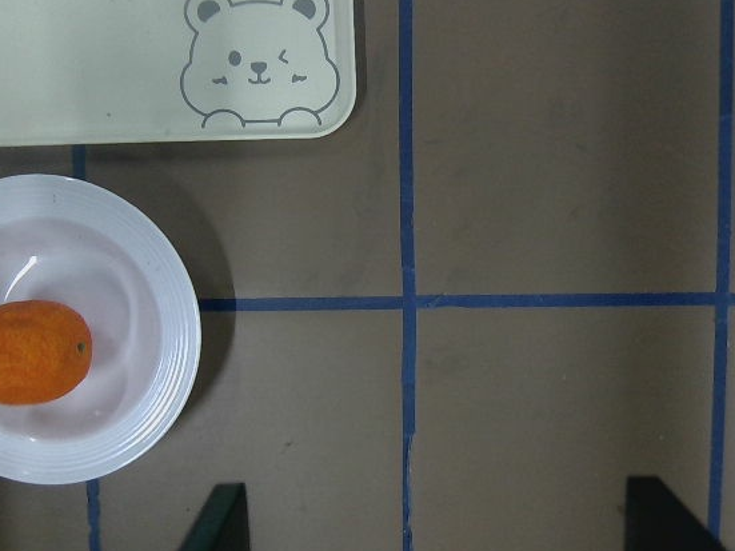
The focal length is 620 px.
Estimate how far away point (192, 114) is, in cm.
45.5
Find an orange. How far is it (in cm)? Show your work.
Pixel: (27, 347)
Edge pixels: (28, 300), (28, 403)
Size in the image = 403 - 300 = 103 px
Actual size ≈ 6.9 cm
Distance = focal length * actual size / size in the image = 620 * 6.9 / 103 = 41.5 cm
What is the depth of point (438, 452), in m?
0.48
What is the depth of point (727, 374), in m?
0.47
